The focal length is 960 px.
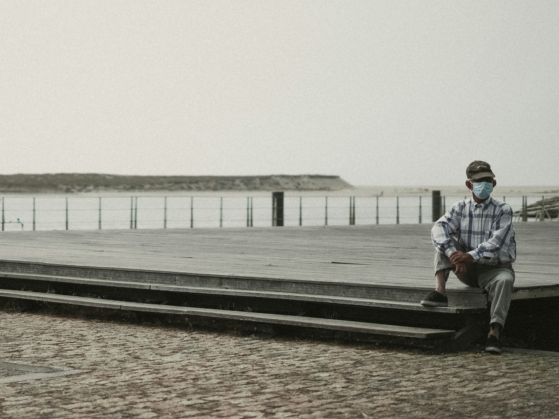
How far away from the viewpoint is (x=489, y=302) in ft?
21.7

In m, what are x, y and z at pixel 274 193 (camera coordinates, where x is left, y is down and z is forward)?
(0.12, -0.37, 22.36)

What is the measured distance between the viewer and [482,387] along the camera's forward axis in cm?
538

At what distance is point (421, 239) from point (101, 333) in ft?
25.2

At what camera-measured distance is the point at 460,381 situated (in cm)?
555

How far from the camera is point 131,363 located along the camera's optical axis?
6.13 m

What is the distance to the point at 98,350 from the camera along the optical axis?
6.66 metres

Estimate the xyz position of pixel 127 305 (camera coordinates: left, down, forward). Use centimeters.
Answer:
(129, 81, 814)

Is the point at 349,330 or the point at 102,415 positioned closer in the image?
the point at 102,415

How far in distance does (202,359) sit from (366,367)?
1074 millimetres

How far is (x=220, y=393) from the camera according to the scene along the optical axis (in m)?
5.18

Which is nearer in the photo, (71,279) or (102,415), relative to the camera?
(102,415)

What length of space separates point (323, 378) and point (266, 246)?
703 cm

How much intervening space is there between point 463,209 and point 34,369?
3015 millimetres

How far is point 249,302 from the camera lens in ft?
25.4

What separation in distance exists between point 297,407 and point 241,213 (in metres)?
57.8

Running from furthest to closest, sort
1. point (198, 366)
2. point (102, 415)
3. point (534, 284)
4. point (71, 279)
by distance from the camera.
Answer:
point (71, 279)
point (534, 284)
point (198, 366)
point (102, 415)

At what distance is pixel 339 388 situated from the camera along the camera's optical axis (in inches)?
211

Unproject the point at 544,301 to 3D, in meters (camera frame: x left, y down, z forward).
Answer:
(-2.01, 0.69, 7.48)

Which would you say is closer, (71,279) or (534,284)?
(534,284)

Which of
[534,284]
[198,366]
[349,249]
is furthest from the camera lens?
[349,249]

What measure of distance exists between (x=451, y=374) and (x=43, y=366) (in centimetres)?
249

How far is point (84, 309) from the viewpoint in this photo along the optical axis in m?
8.48
